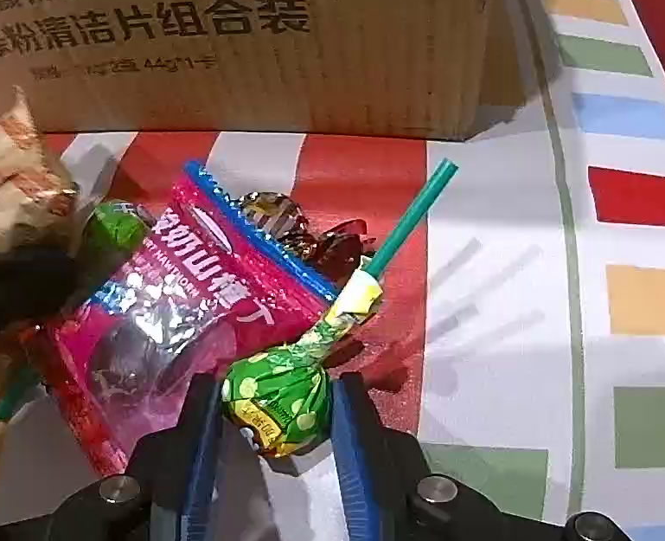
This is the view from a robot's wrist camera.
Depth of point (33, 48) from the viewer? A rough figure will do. ~15 cm
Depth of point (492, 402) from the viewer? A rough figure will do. ~13 cm
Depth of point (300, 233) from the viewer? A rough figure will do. ~14 cm
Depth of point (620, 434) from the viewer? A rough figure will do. ~12 cm
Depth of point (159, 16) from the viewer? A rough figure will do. ~13 cm
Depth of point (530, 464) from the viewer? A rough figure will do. ~12 cm
